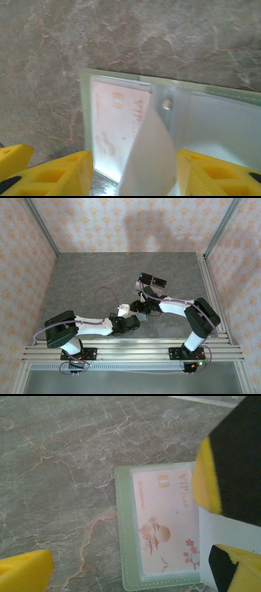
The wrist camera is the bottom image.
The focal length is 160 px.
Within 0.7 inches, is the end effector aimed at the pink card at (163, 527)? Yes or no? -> No.
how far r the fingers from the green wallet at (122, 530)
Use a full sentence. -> The green wallet at (122, 530) lies roughly 1.7 inches from the fingertips.
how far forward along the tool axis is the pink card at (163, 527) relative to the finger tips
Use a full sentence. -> The approach depth from the fingertips to the pink card at (163, 527) is about 1.5 inches.
